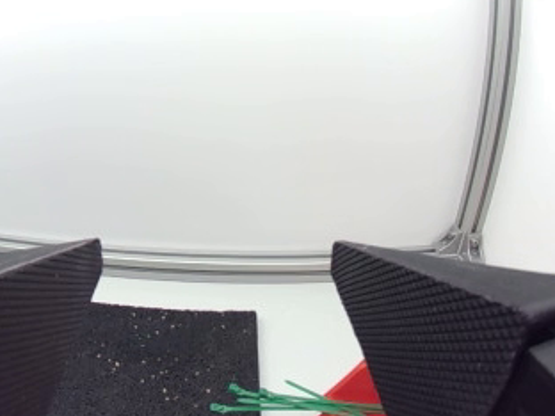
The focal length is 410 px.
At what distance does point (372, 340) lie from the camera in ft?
0.324

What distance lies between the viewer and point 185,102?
0.544 meters

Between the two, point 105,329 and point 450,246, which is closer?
point 105,329

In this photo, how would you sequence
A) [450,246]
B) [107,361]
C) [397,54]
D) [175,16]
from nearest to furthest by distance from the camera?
[107,361] → [175,16] → [397,54] → [450,246]

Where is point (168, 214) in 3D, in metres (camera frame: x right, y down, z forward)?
(-0.172, 0.012, 0.626)

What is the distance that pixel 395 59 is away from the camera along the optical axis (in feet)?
1.782

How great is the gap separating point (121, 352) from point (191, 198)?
0.855ft

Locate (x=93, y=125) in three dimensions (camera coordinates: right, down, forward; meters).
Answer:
(-0.272, -0.118, 0.546)

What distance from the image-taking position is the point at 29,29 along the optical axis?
18.28 inches

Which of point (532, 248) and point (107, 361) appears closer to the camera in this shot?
point (107, 361)

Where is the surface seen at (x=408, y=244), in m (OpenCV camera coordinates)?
(0.234, 0.070, 0.698)

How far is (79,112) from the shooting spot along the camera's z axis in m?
0.535

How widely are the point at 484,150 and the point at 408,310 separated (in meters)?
0.601

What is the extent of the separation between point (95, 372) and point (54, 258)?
1.409ft

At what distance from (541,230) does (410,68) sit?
0.308 m

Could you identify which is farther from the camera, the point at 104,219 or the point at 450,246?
the point at 450,246

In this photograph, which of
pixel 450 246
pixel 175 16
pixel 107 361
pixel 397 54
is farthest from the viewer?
pixel 450 246

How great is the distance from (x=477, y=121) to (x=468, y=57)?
0.344 feet

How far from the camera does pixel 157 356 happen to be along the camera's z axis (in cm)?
47.0

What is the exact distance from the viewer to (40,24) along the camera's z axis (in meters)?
0.463

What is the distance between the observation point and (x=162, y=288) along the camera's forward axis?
611 mm

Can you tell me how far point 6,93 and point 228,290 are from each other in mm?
470

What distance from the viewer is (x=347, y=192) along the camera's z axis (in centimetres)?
63.7
